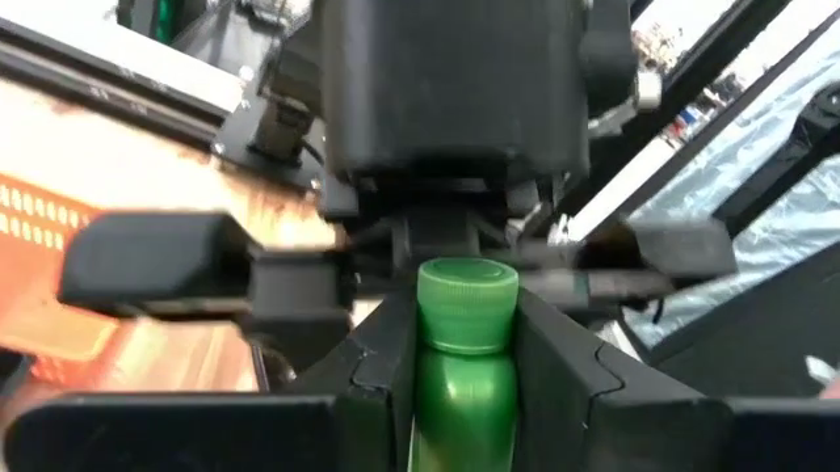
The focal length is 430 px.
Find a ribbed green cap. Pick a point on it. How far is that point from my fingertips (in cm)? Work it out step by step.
Where the fingertips would meet: at (462, 314), depth ≈ 11.0 cm
Ribbed green cap: at (462, 295), depth ≈ 8.4 cm
Ahead = object depth − fingertip depth = 8.4 − 11.0 = -2.6 cm
Right of the fingertips ≈ -0.2 cm
Down from the fingertips ≈ -0.8 cm
Straight-line distance = √(ahead² + right² + down²) = √((-2.6)² + (-0.2)² + (-0.8)²) = 2.7 cm
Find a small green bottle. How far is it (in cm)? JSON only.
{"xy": [462, 380], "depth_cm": 8.4}
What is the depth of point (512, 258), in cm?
13.6
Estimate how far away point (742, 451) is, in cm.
3.7
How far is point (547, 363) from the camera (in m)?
0.075
